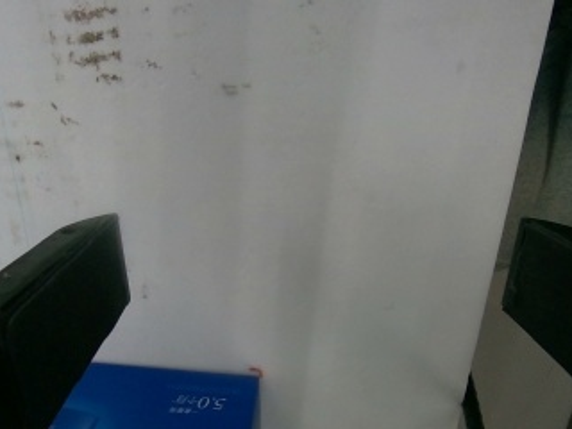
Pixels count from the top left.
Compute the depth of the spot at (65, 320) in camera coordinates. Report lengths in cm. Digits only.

6.8

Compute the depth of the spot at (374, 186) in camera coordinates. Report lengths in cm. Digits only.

22.6

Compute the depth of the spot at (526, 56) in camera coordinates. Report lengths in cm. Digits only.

20.2

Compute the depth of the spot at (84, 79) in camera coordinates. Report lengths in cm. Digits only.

21.3

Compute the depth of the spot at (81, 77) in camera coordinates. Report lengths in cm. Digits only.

21.3

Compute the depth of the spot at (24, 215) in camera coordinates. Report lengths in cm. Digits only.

24.0

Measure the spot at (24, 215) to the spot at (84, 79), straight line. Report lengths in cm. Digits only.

9.7

